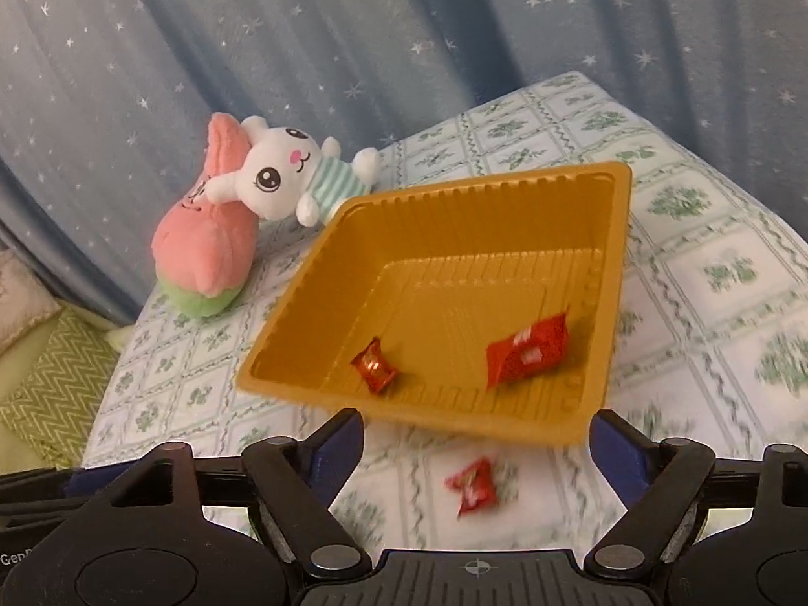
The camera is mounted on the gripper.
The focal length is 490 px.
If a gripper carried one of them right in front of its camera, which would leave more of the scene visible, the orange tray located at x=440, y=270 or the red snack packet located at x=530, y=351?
The red snack packet.

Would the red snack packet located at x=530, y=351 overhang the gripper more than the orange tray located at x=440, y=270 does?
No.

